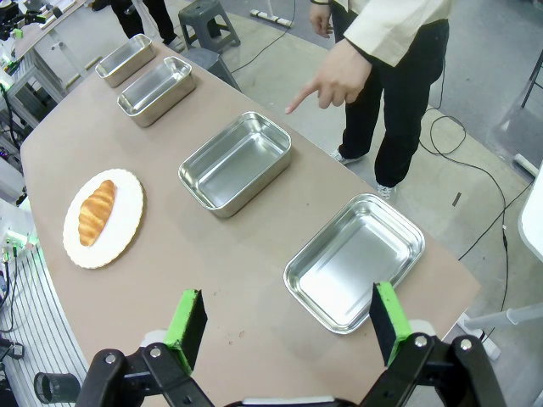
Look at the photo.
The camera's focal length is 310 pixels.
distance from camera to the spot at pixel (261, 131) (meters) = 0.565
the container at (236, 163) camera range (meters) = 0.567
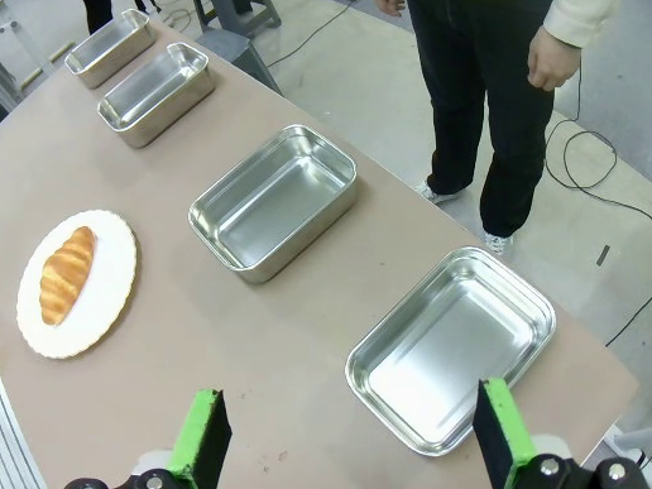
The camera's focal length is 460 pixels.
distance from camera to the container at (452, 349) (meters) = 0.443
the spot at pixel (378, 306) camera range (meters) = 0.480
